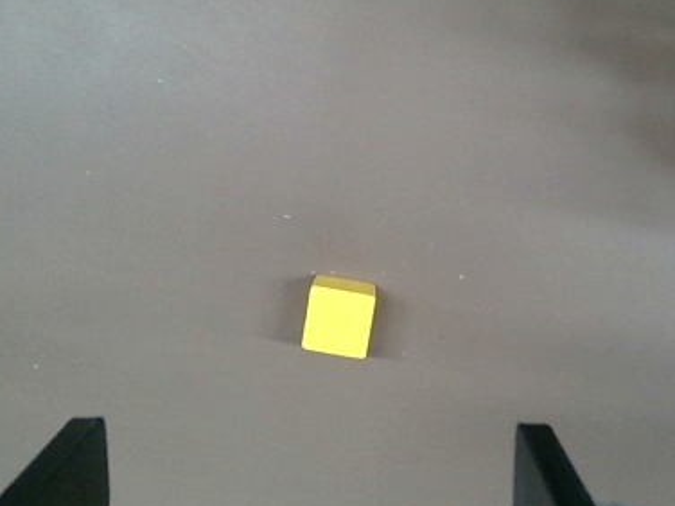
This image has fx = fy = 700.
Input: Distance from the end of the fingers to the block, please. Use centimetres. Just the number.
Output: 35.9
